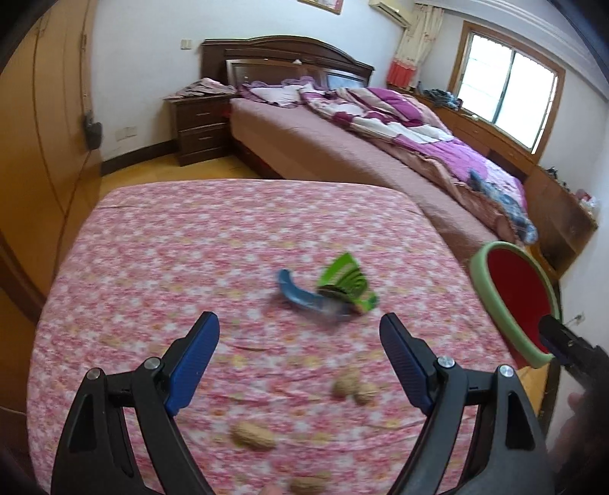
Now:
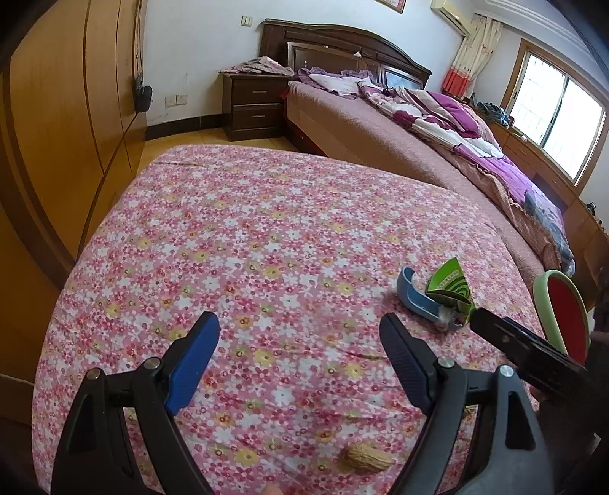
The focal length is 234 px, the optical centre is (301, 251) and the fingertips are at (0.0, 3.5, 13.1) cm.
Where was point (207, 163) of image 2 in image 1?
[136, 203]
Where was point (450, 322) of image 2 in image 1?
[336, 313]
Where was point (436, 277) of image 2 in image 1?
[328, 273]
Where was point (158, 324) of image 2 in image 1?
[103, 336]
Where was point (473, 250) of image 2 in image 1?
[386, 239]
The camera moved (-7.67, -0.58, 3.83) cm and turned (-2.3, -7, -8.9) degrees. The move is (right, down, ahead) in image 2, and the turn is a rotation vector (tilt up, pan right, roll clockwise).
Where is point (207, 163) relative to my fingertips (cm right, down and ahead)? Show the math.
In image 1: (136, 203)
Lens distortion: too large to triangulate
Estimated depth ≈ 27.2 cm
Right of the camera ≈ -12.2 cm
Down from the camera ≈ -11.5 cm
Offset = (right, down, depth) - fingertips = (-12.2, -11.5, 27.2) - (0.0, 3.5, 13.1) = (-12.2, -15.0, 14.1) cm
Between the fingers? no
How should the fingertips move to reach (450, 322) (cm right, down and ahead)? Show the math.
In image 1: (336, 313)
Lens distortion: too large to triangulate
Estimated depth ≈ 16.0 cm
Right of the camera ≈ 12.4 cm
Down from the camera ≈ 5.9 cm
Offset = (right, down, depth) - fingertips = (12.4, 5.9, 16.0) - (0.0, 3.5, 13.1) = (12.4, 2.4, 2.9) cm
Between the fingers? no
